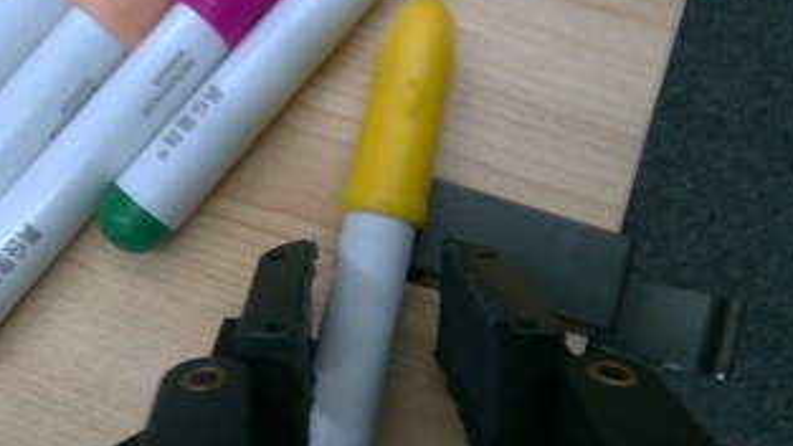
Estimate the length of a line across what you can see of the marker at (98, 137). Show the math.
Real size ≈ 1.4 cm
Edge pixels: (74, 116), (126, 161)
Apparent size = √((126 - 74)² + (161 - 116)²) = 69 px
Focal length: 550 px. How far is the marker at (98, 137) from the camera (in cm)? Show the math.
Depth = focal length × real size / apparent size = 550 × 1.4 / 69 = 11.2 cm
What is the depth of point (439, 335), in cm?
11.1
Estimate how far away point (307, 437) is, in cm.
7.4
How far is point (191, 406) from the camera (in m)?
0.062
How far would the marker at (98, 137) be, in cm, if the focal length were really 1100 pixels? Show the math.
Depth = focal length × real size / apparent size = 1100 × 1.4 / 69 = 22.3 cm
